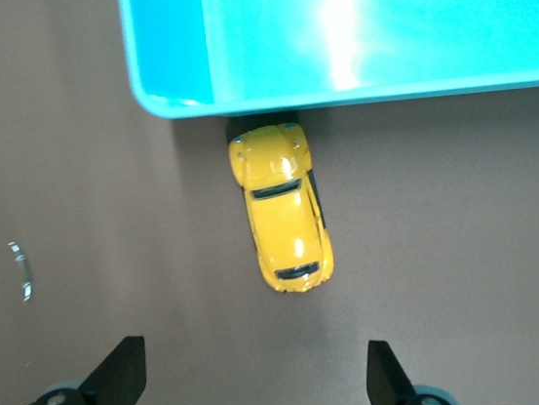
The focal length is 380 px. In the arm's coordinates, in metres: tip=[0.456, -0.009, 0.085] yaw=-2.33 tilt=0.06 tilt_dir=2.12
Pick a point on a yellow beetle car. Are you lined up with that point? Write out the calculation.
Yellow beetle car: pixel (270, 155)
Spot straight below the gripper: (268, 288)
Error right in the image ≈ 0.005 m
Error up in the image ≈ 0.089 m
Image right, in the arm's axes = (cos(yaw), sin(yaw)) = (cos(-2.33), sin(-2.33)) = (-0.688, -0.725)
Image up, in the arm's axes = (-sin(yaw), cos(yaw)) = (0.725, -0.688)
Move = error right × image right + error up × image up = 0.005 × (-0.688, -0.725) + 0.089 × (0.725, -0.688) = (0.061, -0.065) m
Target = tip + move = (0.456, -0.009) + (0.061, -0.065) = (0.517, -0.074) m
Distance to move = √(0.061² + (-0.065)²) = 0.089 m
Lined up (within 0.02 m)? 0.089 ≥ 0.02, so no
